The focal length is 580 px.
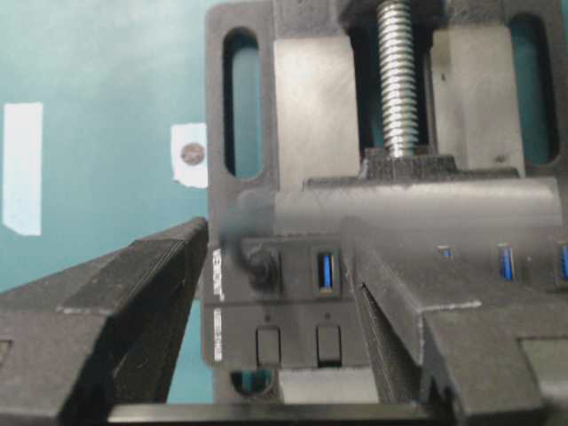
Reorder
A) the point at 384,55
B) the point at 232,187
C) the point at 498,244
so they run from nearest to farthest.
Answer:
the point at 498,244 < the point at 384,55 < the point at 232,187

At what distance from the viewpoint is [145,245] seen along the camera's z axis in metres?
0.126

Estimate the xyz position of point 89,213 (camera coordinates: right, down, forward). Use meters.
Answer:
(-0.088, -0.003, 0.264)

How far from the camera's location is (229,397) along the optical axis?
0.241 metres

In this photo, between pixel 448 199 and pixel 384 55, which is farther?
pixel 384 55

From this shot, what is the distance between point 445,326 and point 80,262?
0.698 ft

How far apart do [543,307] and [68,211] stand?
0.225m

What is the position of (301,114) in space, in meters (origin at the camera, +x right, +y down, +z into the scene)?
(0.008, -0.044, 0.236)

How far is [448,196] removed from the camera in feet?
0.666

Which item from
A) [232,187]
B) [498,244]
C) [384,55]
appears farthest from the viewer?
[232,187]

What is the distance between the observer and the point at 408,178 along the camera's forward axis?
20.9 cm

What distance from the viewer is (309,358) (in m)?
0.196

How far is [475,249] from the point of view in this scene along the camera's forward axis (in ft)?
0.655

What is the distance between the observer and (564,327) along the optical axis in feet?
0.264

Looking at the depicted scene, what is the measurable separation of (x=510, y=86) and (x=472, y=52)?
0.021 m

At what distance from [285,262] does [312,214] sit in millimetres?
20

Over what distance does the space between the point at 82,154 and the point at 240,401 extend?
13.3cm

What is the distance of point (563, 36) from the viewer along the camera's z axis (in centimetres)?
25.7

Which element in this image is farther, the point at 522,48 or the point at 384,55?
the point at 522,48

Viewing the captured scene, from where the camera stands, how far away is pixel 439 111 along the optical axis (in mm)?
233

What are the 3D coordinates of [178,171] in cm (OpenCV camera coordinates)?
(-4.7, -2.2, 26.4)

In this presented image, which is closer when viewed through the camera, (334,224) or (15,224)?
(334,224)

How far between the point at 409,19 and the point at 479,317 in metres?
0.172
